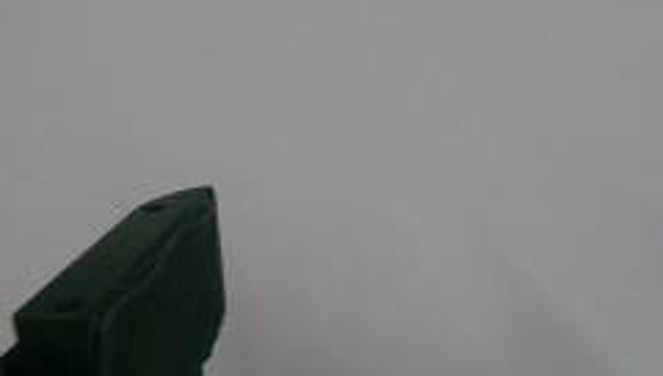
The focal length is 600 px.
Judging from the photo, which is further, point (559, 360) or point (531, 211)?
point (531, 211)

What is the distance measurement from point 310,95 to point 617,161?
0.368 feet

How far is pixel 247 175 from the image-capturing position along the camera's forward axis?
0.17m

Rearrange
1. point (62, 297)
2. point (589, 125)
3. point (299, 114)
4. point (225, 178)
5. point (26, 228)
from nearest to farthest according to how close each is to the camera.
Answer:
point (62, 297) → point (26, 228) → point (225, 178) → point (299, 114) → point (589, 125)

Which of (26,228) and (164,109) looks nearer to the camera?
(26,228)

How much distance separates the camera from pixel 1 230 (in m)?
0.15

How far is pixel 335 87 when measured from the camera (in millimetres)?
204

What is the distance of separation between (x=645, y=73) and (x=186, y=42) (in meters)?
0.19

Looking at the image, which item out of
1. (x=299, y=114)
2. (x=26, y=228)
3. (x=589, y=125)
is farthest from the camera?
(x=589, y=125)

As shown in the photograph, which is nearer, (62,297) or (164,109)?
(62,297)

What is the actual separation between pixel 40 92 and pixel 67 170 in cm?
3.0

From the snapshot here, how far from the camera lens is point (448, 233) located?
6.72 inches

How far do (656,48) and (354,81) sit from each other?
161 millimetres

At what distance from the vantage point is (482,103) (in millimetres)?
214

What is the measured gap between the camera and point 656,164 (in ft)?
0.69

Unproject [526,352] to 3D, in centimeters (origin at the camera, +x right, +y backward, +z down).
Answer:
(5.0, -14.9, 4.2)

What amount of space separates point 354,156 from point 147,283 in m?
0.11

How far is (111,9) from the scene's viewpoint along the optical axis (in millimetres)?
209

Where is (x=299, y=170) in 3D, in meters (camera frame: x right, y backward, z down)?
(-0.009, -0.176, -0.005)

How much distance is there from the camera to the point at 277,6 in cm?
22.8

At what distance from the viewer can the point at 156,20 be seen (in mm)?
209

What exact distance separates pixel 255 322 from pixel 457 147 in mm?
90

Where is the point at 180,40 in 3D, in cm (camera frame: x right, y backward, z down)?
(-4.9, -20.5, -4.9)
